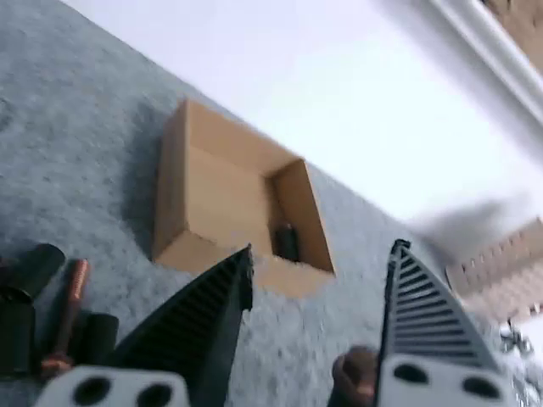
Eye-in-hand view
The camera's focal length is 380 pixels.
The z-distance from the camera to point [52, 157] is 281 mm.
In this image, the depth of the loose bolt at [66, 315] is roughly 216 mm.
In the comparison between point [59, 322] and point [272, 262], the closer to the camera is point [59, 322].
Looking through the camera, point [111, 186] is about 300 mm away.
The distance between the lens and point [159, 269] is 284 mm.
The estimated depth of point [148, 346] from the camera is 88 mm.
